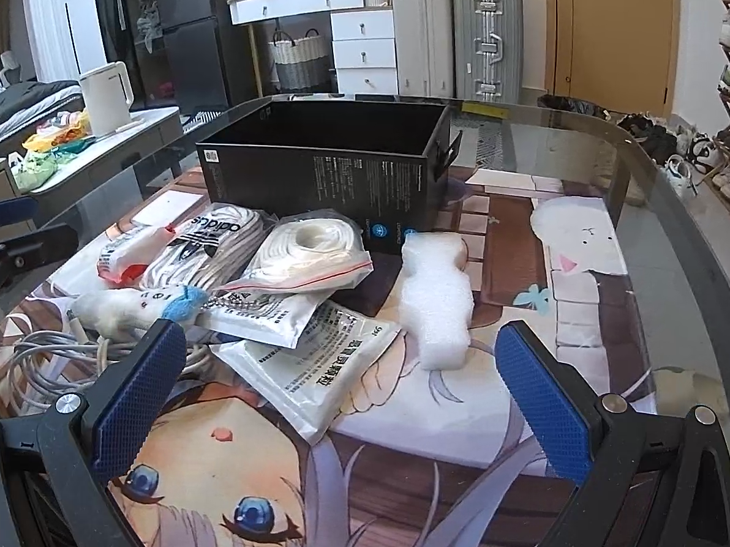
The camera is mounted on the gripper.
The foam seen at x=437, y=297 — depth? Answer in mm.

Estimated at 189 mm.

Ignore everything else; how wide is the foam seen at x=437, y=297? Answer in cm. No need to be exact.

4 cm

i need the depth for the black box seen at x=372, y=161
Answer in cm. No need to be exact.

It's 23 cm away.

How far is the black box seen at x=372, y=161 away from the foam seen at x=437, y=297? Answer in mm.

Best guess: 89 mm.

